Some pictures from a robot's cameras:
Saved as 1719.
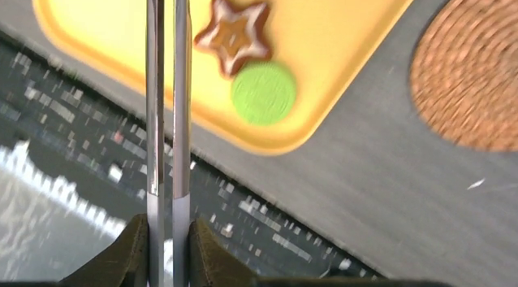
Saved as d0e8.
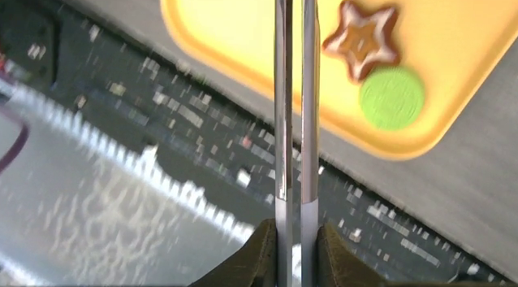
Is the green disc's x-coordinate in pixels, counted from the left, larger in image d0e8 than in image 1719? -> yes
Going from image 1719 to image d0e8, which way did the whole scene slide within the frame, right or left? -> right
